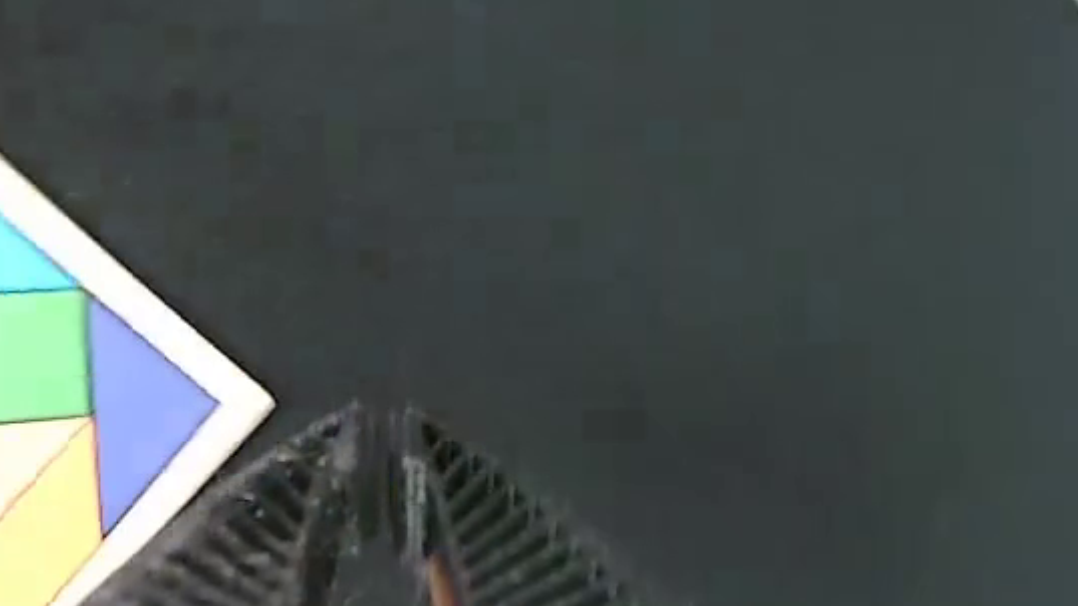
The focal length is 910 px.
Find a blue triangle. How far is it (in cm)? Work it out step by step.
Location: (147, 408)
Edges: (95, 417), (213, 408)
Size in the image = √((213 - 95)² + (417 - 408)²) = 118 px
Physical size ≈ 3.2 cm
Depth = focal length × physical size / size in the image = 910 × 3.2 / 118 = 24.7 cm
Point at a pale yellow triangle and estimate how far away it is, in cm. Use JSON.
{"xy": [5, 454], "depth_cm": 25.3}
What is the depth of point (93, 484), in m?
0.26
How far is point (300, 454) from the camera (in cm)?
11.8
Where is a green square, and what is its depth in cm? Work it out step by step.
Location: (19, 344)
Edges: (15, 293), (20, 419)
Size in the image = √((20 - 15)² + (419 - 293)²) = 126 px
Physical size ≈ 3.5 cm
Depth = focal length × physical size / size in the image = 910 × 3.5 / 126 = 25.3 cm
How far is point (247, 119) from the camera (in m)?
0.27
